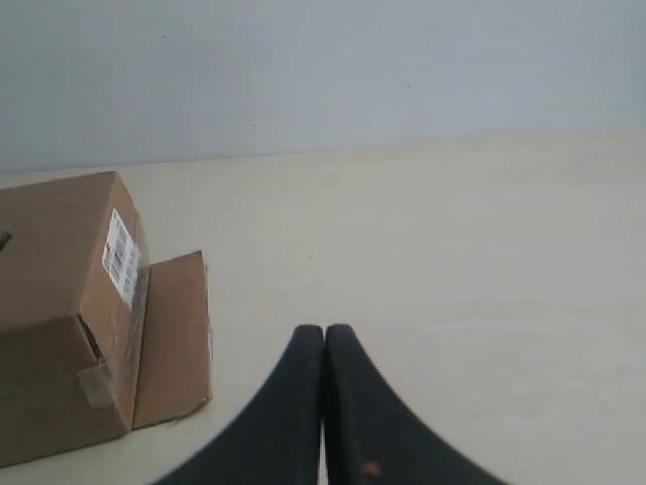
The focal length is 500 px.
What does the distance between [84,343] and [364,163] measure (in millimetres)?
442

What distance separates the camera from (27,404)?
299 mm

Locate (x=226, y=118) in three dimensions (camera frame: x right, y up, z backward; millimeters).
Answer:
(-130, 143, -681)

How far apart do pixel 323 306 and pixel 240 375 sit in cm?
9.3

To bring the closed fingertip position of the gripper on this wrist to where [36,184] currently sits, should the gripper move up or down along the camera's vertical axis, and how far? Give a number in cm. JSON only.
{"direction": "up", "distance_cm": 6.5}

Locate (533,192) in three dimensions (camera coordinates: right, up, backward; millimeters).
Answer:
(236, 34, -557)

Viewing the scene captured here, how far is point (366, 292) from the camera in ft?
1.430

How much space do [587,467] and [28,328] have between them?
12.78 inches

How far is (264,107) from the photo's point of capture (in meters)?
0.670

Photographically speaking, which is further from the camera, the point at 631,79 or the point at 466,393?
the point at 631,79

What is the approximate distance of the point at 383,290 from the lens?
43.6 centimetres

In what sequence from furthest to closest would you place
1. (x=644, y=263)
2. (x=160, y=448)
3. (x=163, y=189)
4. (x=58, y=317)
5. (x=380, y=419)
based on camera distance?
1. (x=163, y=189)
2. (x=644, y=263)
3. (x=160, y=448)
4. (x=58, y=317)
5. (x=380, y=419)

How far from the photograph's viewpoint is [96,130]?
694 millimetres

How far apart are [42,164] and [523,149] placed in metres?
0.669

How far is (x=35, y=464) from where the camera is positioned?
32.4 centimetres

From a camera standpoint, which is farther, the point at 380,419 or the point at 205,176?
the point at 205,176

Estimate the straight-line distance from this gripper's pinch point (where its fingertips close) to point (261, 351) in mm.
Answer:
280

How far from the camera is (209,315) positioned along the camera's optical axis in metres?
0.428

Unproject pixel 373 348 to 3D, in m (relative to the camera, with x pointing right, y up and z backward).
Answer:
(0.040, -0.095, -0.381)

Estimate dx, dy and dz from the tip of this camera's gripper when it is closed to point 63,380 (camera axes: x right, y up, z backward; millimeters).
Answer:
(-151, -60, -175)

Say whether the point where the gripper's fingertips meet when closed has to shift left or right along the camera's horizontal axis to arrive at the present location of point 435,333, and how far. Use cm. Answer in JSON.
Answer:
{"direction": "right", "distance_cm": 8.9}

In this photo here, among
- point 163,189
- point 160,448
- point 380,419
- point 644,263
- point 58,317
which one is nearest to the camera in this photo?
point 380,419

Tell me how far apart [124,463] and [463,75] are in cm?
56.2

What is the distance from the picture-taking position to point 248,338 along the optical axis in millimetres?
401

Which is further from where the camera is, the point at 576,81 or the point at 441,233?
the point at 576,81

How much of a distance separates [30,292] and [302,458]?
286mm

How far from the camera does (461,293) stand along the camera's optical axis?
0.426m
